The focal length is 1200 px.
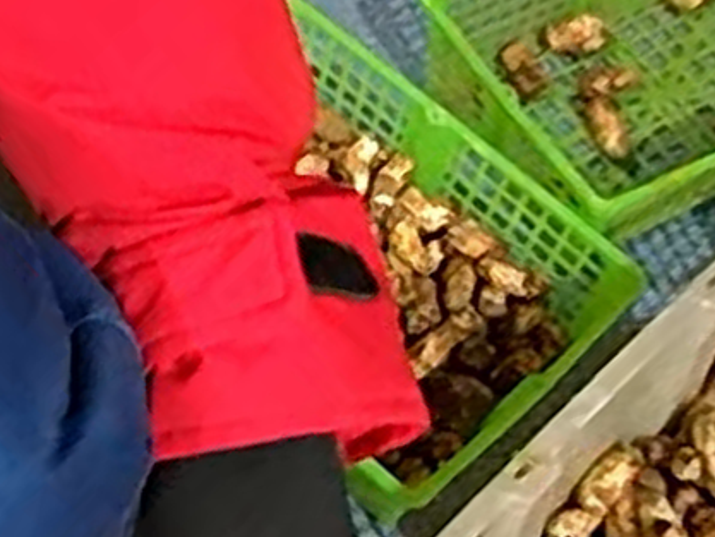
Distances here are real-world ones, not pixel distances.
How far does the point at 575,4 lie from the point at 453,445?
381 mm

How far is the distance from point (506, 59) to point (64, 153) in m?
0.641

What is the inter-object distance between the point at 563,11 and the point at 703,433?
1.181ft

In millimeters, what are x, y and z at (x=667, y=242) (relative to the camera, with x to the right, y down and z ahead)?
(217, -18, 887)

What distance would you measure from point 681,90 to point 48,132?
0.709 meters

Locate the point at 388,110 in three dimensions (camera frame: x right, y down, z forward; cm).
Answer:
(2.0, -10.8, 83.2)

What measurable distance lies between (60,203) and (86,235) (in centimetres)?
1.3

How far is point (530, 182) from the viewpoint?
0.775 m

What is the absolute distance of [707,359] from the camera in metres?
0.835

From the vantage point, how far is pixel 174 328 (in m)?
0.339

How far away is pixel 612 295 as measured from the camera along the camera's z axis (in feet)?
2.570

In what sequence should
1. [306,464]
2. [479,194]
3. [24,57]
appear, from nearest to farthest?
[24,57] < [306,464] < [479,194]

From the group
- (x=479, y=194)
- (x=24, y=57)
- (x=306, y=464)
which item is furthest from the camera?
(x=479, y=194)

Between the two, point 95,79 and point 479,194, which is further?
point 479,194

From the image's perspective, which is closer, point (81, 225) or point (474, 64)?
point (81, 225)

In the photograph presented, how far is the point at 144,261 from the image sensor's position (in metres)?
0.346

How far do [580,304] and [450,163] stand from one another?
0.126 meters

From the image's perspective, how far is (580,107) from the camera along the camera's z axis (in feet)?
3.041

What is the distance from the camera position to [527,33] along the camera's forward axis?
95.4cm

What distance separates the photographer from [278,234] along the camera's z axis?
333mm

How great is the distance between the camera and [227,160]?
344mm

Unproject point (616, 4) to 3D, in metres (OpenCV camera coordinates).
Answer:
(0.204, -0.212, 1.001)
